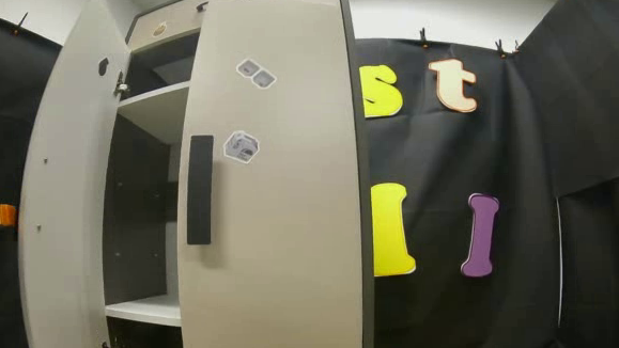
In this photo, does the spot at pixel x=345, y=100 lie less than 60 cm from the point the shot was taken from?
Answer: Yes.
What distance separates the spot at pixel x=316, y=137 from the spot at pixel x=138, y=193? Answer in a sentence.
Answer: Measured point to point, the spot at pixel x=316, y=137 and the spot at pixel x=138, y=193 are 46.8 cm apart.
camera to the spot at pixel x=413, y=42 distance pls
Answer in a sentence.
Answer: The z-distance from the camera to the spot at pixel x=413, y=42 is 105.4 cm.
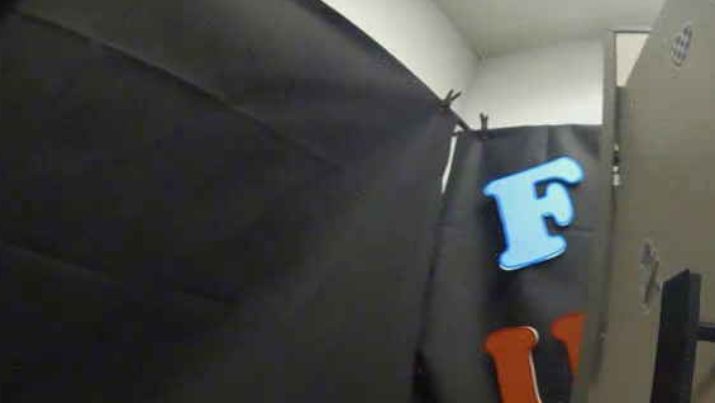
In this photo, does the spot at pixel x=228, y=44 lie less than 52 cm from the point the shot was taken from?
Answer: No.
What distance separates the spot at pixel x=428, y=134 from the spot at pixel x=451, y=356? Answer in a sentence.
Answer: Measured point to point, the spot at pixel x=428, y=134 and the spot at pixel x=451, y=356 are 72.6 cm apart.
camera to the spot at pixel x=481, y=371 distance pls
Answer in a sentence.
Answer: The z-distance from the camera to the spot at pixel x=481, y=371 is 86.1 cm.
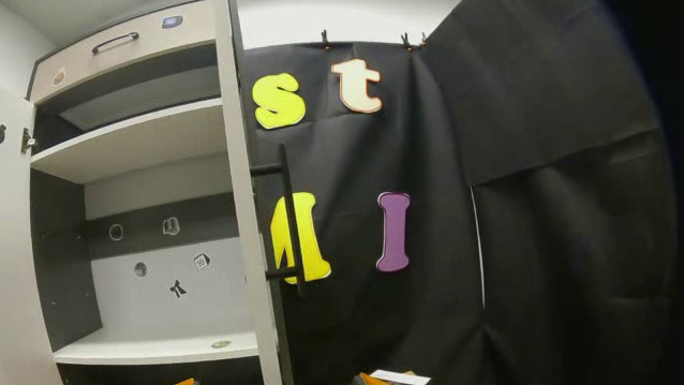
In this photo, does the spot at pixel x=193, y=165 lie less than 34 cm from the point the shot was taken from?
Answer: No.
What distance separates the spot at pixel x=497, y=305 from the spot at pixel x=325, y=207? Answer in a sentence.
Answer: Measured point to point, the spot at pixel x=497, y=305 and the spot at pixel x=325, y=207 are 71.6 cm apart.
camera to the spot at pixel x=104, y=205 distance pls
Answer in a sentence.
Answer: The z-distance from the camera to the spot at pixel x=104, y=205 is 65.3 cm.
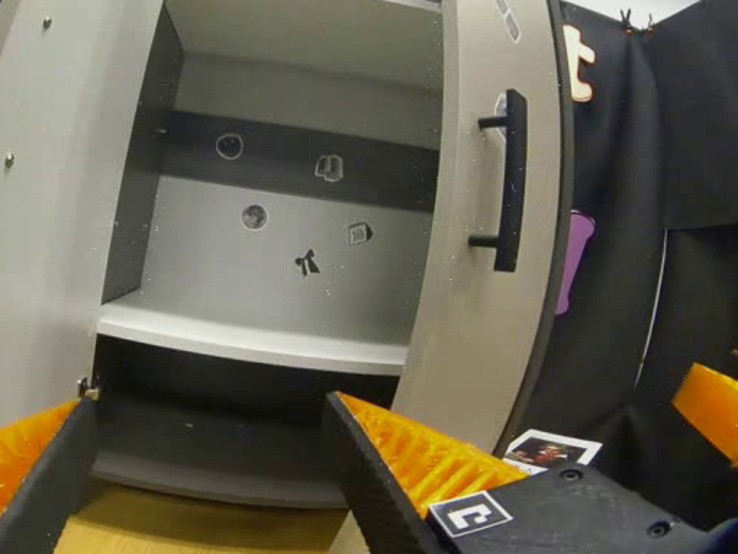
In this photo, does the spot at pixel x=77, y=364 lie less than 70 cm from the point the shot was taken from?
Answer: Yes.
What distance separates the cabinet seen at x=289, y=106 from the spot at pixel x=276, y=215? Answer in a sentence.
Answer: Measured point to point, the cabinet seen at x=289, y=106 and the spot at pixel x=276, y=215 are 18.9 cm apart.
camera to the spot at pixel x=170, y=110 distance pls
Answer in a sentence.
Answer: The z-distance from the camera to the spot at pixel x=170, y=110 is 59.2 cm.
